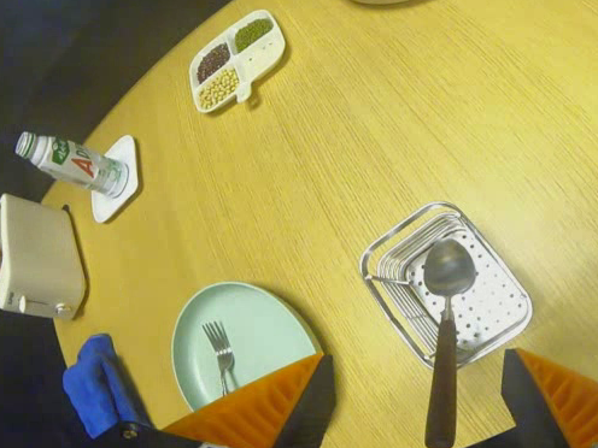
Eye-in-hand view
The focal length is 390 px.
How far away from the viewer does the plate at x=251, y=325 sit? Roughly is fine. It's about 384 mm away.
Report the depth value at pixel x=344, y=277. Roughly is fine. 353 mm or so.
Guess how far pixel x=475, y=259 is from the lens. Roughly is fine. The camera is 279 mm from pixel x=475, y=259.
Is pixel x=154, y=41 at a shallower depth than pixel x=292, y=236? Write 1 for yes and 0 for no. 0
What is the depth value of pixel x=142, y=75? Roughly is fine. Estimated at 724 mm.
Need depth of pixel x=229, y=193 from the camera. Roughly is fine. Maybe 465 mm.
